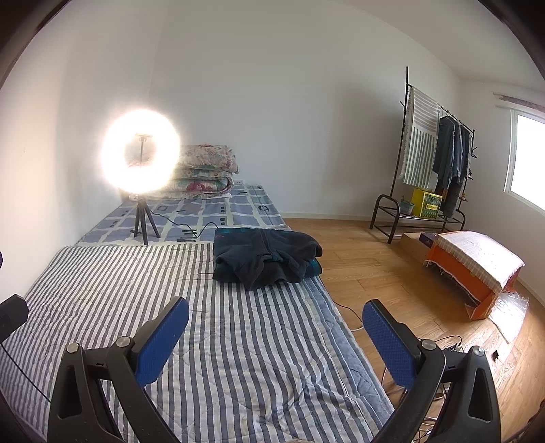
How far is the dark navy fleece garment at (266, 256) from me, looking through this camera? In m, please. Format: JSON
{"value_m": 0.579}

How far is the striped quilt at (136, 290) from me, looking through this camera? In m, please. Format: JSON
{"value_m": 0.477}

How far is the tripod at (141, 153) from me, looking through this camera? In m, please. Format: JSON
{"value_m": 0.603}

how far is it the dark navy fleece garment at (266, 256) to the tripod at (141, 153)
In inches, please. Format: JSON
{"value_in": 22.5}

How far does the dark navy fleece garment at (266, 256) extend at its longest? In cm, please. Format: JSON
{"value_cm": 30.6}

